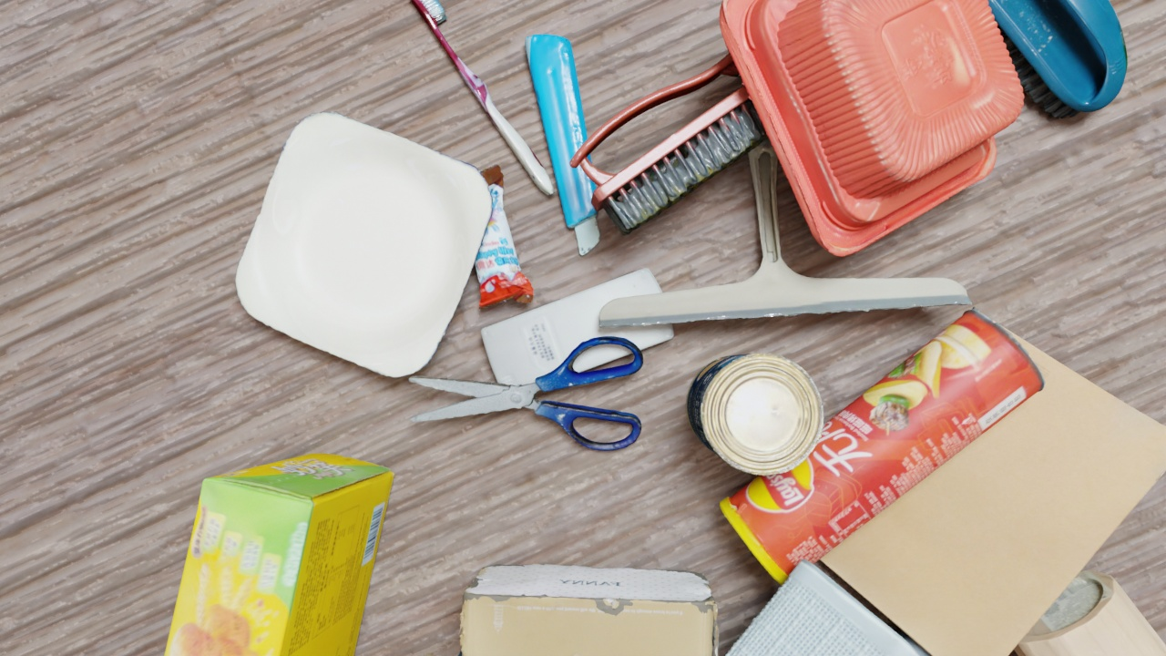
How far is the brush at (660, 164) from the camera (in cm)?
55.4
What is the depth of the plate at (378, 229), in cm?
60.7
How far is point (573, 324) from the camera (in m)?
0.599
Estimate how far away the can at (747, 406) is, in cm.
55.4
